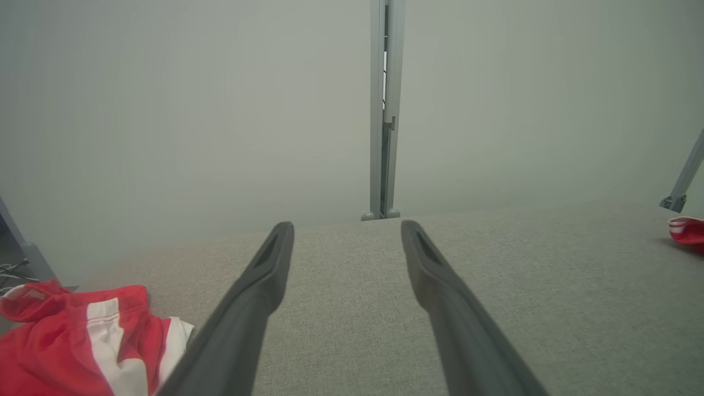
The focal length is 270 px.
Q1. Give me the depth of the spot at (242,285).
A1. roughly 72 millimetres

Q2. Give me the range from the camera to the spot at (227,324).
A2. roughly 61 millimetres

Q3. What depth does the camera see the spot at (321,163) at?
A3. roughly 706 millimetres

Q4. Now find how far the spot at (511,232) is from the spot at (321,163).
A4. roughly 464 millimetres

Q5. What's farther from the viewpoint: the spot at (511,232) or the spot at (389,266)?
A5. the spot at (511,232)

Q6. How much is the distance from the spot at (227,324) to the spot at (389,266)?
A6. roughly 300 millimetres

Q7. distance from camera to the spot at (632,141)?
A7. roughly 785 millimetres

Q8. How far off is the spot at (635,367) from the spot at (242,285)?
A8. roughly 327 millimetres

